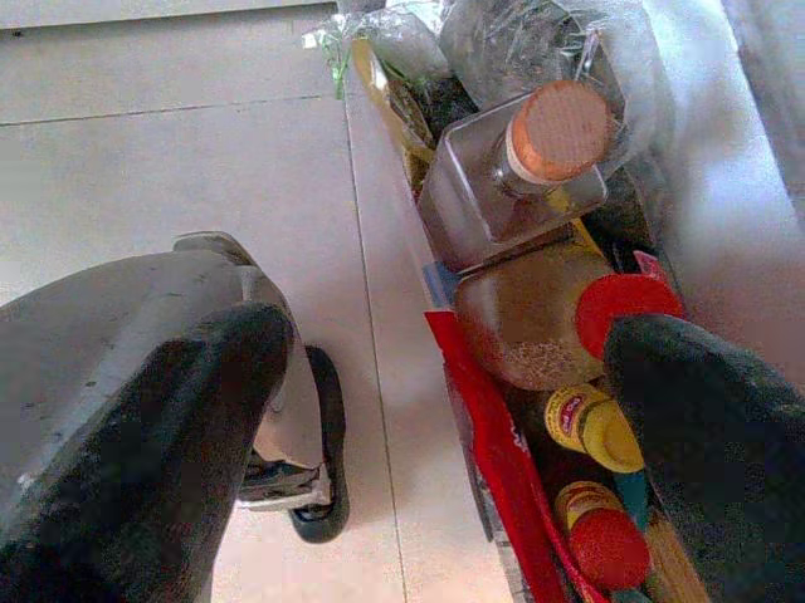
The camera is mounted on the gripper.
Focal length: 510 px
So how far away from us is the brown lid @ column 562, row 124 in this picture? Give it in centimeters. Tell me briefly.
Along the camera's viewing axis, the brown lid @ column 562, row 124 is 15.2 centimeters out.
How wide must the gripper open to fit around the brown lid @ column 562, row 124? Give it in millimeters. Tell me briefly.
The brown lid @ column 562, row 124 is roughly 29 millimeters across.
